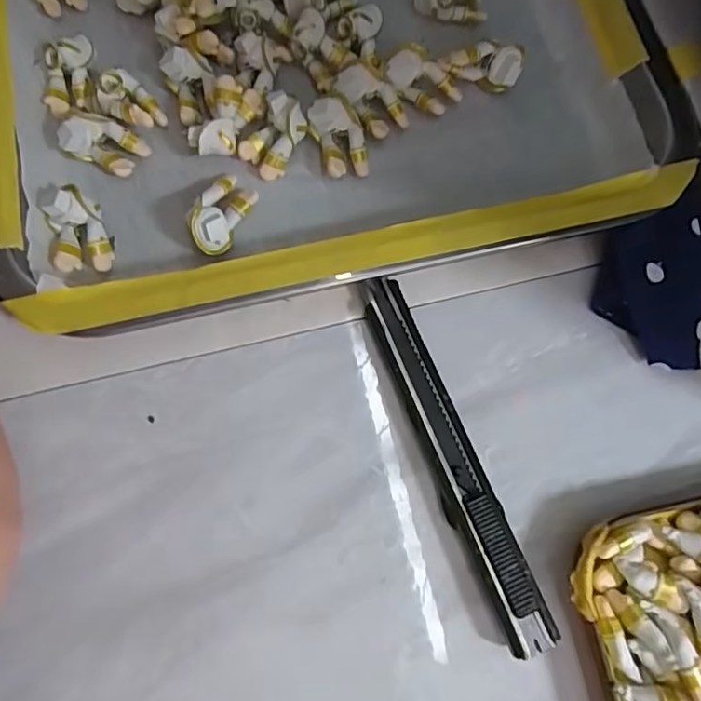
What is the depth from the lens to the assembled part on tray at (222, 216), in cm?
20.1
